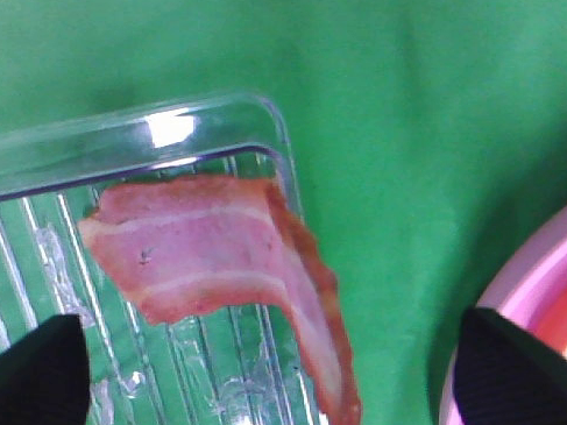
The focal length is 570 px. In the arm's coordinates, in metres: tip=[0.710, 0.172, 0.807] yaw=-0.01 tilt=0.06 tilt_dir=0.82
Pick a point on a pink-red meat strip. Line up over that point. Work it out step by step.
Pink-red meat strip: at (193, 243)
Going straight down, the gripper lands at: (258, 244)
Offset right in the image ≈ -0.021 m
Offset up in the image ≈ -0.005 m
Image right, in the arm's axes = (cos(yaw), sin(yaw)) = (cos(-0.01), sin(-0.01)) = (1.000, -0.010)
Image up, in the arm's axes = (-sin(yaw), cos(yaw)) = (0.010, 1.000)
Move = offset right × image right + offset up × image up = -0.021 × (1.000, -0.010) + (-0.005) × (0.010, 1.000) = (-0.021, -0.005) m
New position = tip + move = (0.710, 0.172) + (-0.021, -0.005) = (0.689, 0.167) m
Distance to move = √((-0.021)² + (-0.005)²) = 0.022 m
Already lined up (within 0.02 m)? 0.022 ≥ 0.02, so no
